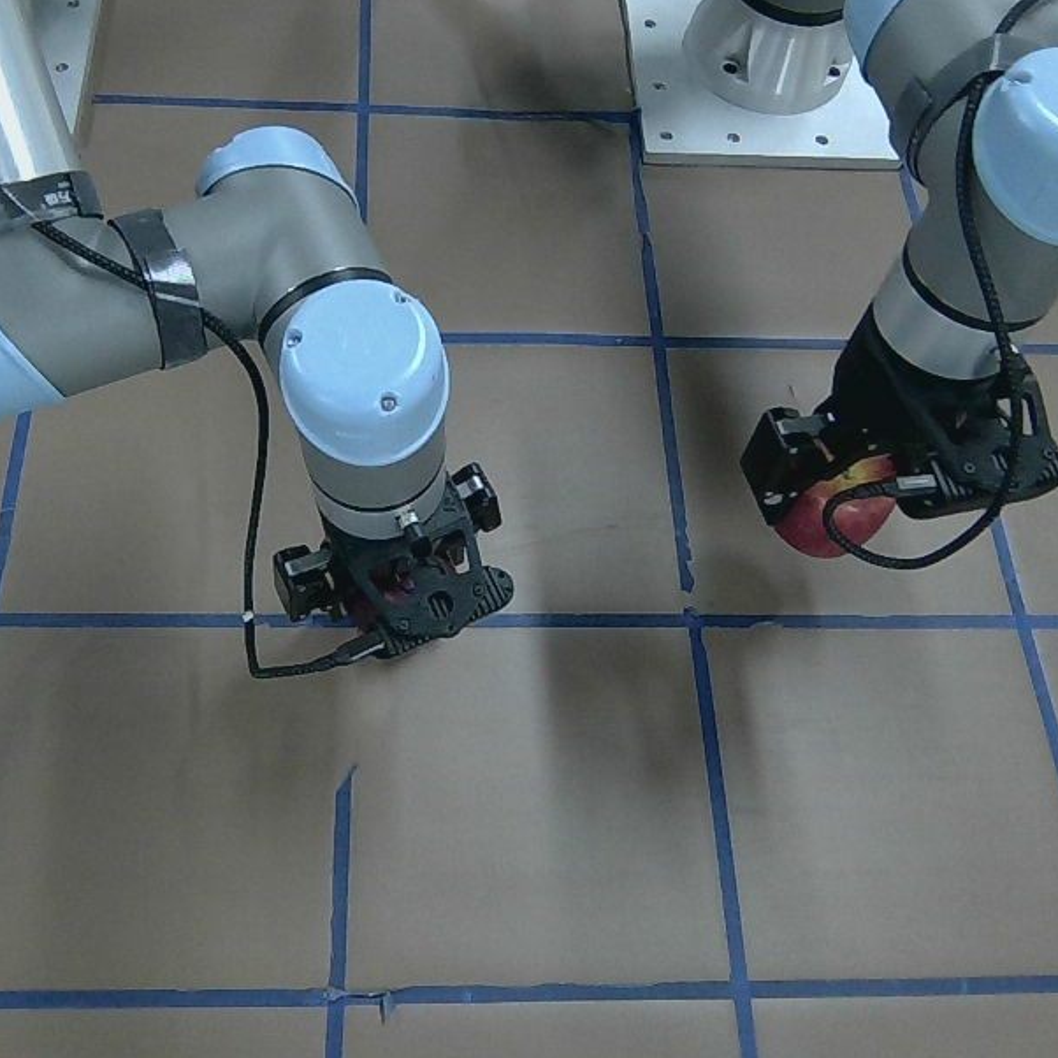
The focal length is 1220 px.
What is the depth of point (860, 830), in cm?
80.0
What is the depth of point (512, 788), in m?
0.801
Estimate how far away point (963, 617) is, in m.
0.875
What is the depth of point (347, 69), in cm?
110.7
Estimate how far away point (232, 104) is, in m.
1.089
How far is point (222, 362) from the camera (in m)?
0.949
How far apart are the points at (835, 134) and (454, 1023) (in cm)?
79.1
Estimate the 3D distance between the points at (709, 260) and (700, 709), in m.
0.390
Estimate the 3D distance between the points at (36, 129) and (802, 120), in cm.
73.2
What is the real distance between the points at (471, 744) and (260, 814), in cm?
14.4
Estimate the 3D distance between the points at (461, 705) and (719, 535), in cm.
23.1
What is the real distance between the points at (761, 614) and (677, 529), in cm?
8.5
